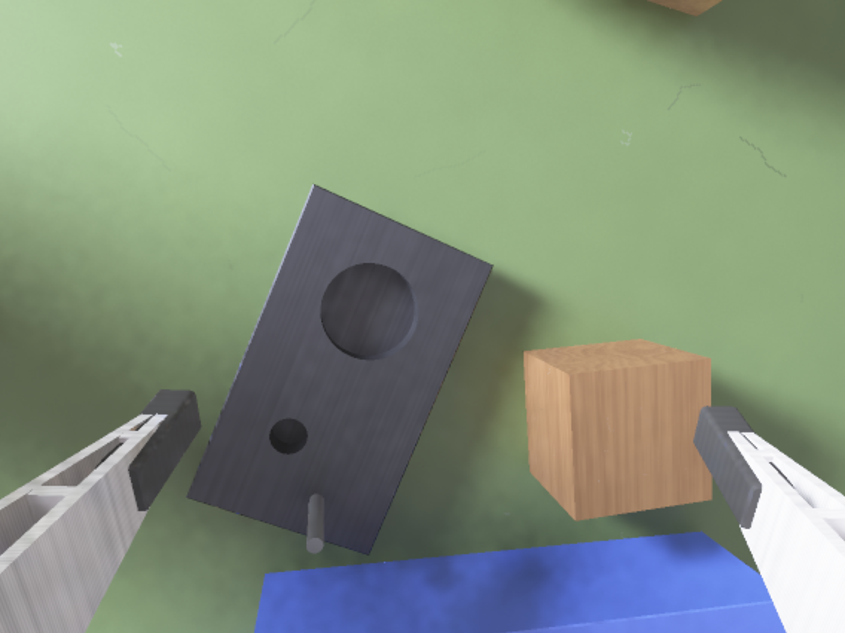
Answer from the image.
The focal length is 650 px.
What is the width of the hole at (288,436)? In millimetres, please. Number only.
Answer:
11
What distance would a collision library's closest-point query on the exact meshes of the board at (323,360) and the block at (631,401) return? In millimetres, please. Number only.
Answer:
23
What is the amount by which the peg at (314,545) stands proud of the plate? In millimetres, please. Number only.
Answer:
30
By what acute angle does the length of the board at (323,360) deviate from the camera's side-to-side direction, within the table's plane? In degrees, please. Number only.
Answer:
67
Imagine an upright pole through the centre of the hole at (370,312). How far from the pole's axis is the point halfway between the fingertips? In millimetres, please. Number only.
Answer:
22
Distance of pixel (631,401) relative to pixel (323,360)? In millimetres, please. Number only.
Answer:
87
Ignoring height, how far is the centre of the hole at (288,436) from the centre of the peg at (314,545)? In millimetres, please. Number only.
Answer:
21
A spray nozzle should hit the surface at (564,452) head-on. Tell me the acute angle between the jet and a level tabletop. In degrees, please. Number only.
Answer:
0
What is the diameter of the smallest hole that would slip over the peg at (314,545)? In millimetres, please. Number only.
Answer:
4
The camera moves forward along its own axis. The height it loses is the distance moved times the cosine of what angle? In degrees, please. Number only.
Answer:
10
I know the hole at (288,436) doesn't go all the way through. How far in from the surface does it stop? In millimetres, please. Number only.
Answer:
11
